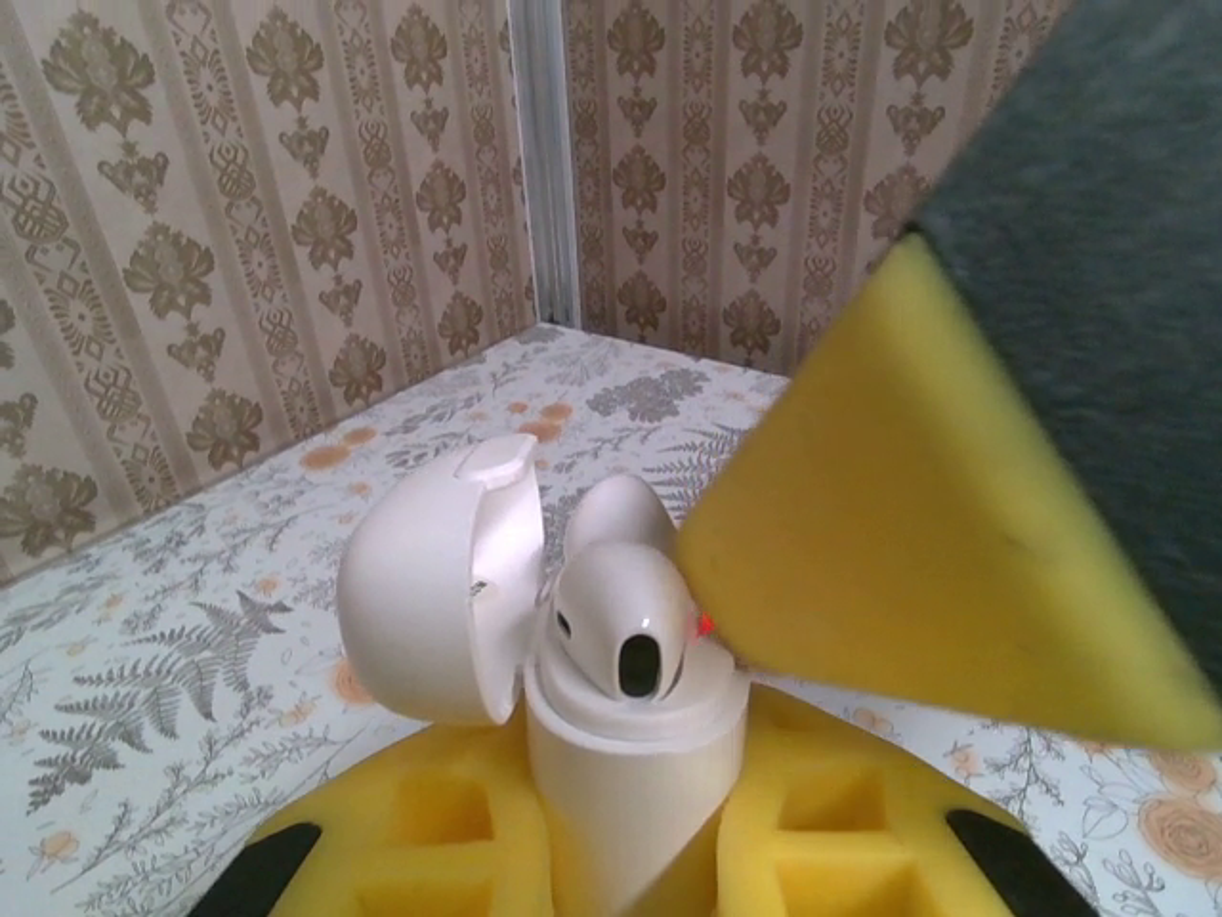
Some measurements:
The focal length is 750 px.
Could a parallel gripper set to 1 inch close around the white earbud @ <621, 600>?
yes
